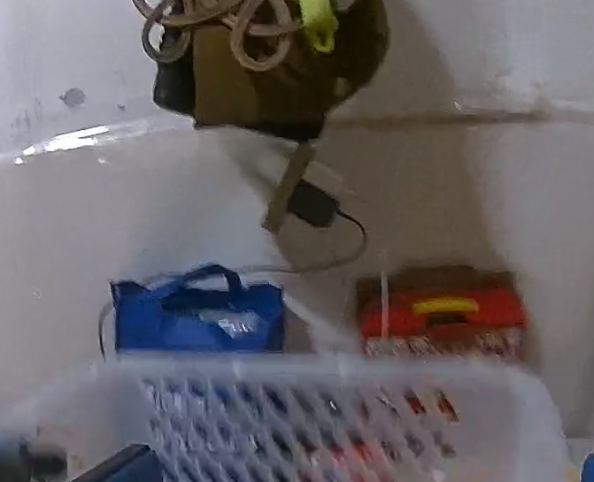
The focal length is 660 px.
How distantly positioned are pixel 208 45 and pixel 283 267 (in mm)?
393

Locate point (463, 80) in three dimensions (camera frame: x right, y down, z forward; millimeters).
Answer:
(248, -247, 964)

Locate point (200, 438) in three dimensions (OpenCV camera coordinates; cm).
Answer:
(-6.0, 11.7, 38.2)

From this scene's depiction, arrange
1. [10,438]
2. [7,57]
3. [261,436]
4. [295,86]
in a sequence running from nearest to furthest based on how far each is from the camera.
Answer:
1. [10,438]
2. [261,436]
3. [295,86]
4. [7,57]

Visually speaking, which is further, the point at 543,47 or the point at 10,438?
the point at 543,47

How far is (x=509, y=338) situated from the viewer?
3.225ft

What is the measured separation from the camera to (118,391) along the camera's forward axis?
389mm

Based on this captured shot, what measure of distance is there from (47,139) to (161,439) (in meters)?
0.690

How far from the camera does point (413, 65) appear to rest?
957 mm

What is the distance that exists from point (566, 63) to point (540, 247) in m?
0.304

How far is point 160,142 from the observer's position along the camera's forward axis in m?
0.956

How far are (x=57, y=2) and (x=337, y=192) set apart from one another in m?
0.520

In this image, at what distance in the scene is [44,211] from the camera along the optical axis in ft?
3.163

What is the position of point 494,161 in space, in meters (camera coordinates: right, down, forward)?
(0.303, -0.127, 0.986)

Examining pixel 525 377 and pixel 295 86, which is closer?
pixel 525 377

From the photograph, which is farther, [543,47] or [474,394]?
[543,47]

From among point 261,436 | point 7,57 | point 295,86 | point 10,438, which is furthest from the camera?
point 7,57

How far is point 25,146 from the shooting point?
94.8cm

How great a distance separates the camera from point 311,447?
36.1 centimetres

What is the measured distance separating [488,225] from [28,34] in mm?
774

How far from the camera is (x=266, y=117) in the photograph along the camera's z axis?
2.479 feet

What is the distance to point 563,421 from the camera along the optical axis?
108.8cm

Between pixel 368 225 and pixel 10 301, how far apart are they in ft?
1.909
